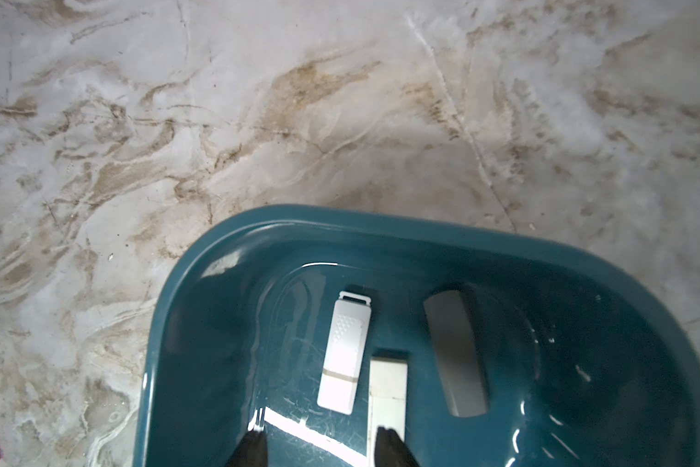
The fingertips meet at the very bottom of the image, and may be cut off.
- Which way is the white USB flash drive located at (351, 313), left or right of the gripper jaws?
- right
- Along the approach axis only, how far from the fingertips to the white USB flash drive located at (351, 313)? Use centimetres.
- about 6.2cm
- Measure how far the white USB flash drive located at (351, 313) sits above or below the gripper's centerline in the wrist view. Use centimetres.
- 0.3cm up
